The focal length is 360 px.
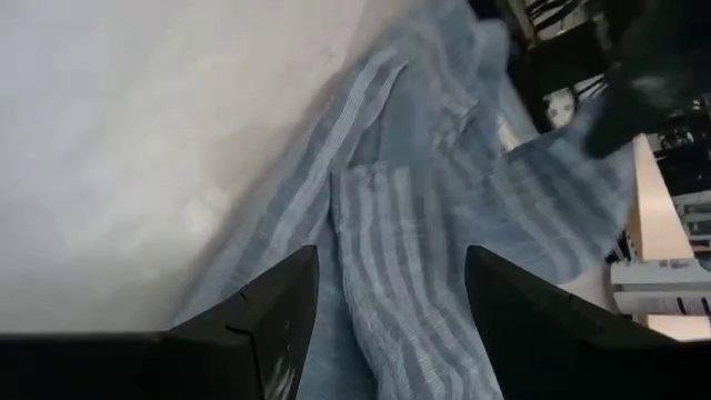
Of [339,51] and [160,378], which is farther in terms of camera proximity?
[339,51]

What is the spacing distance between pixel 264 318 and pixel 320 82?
0.148 m

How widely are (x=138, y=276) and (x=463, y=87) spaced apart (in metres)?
0.248

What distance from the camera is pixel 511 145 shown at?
341 mm

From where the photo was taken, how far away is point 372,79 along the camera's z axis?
20.2 cm

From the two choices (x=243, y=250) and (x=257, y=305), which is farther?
(x=243, y=250)

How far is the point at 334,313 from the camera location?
0.160 meters

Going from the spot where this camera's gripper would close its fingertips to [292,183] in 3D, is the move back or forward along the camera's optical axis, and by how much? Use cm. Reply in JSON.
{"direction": "forward", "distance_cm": 4.6}

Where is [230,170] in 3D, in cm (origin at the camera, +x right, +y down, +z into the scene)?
(-5.1, -1.2, 14.3)

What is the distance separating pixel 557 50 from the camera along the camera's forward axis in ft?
1.266

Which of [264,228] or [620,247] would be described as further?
[620,247]

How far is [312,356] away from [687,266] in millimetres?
523

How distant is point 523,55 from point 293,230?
371mm

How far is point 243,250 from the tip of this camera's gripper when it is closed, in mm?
60

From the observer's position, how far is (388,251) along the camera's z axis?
0.609 feet

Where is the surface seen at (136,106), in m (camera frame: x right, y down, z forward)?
(-0.076, -0.033, 0.123)

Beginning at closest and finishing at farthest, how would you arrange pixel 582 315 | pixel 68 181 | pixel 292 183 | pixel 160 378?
pixel 160 378
pixel 582 315
pixel 68 181
pixel 292 183

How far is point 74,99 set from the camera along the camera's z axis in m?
0.111

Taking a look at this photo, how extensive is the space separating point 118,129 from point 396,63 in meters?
0.154

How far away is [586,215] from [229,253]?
0.190 m

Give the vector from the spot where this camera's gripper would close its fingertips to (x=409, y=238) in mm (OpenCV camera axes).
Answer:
(17, 1, 88)

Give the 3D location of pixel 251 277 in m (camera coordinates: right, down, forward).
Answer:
(-0.040, 0.028, 0.136)

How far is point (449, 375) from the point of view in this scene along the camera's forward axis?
0.593ft

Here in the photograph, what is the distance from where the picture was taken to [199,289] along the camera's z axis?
0.409ft

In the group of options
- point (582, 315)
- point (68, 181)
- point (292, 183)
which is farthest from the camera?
point (292, 183)

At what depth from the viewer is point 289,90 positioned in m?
0.171

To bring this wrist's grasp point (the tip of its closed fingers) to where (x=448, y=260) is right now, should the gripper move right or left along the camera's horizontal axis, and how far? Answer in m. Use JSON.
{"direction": "right", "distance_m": 0.042}
